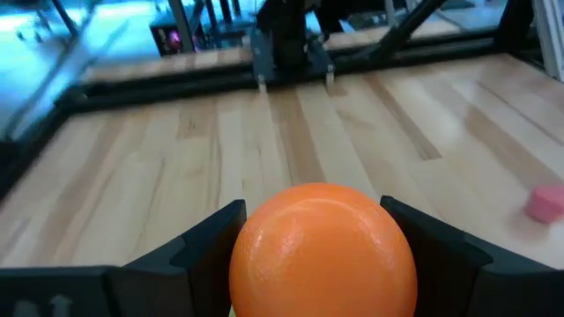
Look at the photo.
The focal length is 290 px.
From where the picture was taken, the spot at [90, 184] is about 12.9 inches away.
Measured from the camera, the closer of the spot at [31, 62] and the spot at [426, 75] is the spot at [426, 75].
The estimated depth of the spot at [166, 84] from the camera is 18.7 inches.
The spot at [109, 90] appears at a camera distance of 18.6 inches.
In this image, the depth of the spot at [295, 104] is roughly 16.4 inches.
